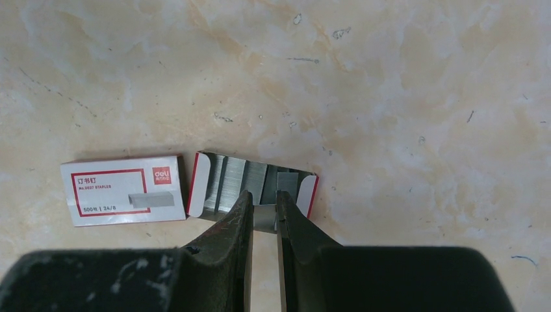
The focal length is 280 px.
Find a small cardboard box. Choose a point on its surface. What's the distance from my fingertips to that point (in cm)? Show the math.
Where the fingertips would meet: at (268, 196), depth ≈ 14.9 cm
Small cardboard box: at (123, 191), depth ≈ 16.1 cm
Forward = object depth - fingertip depth = 16.1 - 14.9 = 1.2 cm
Right of the fingertips ≈ -8.4 cm
Down from the fingertips ≈ -0.1 cm
Straight-line distance = √(forward² + right² + down²) = √(1.2² + (-8.4)² + (-0.1)²) = 8.5 cm
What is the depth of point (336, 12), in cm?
15.4
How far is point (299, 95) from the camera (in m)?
0.16
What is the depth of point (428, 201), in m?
0.17
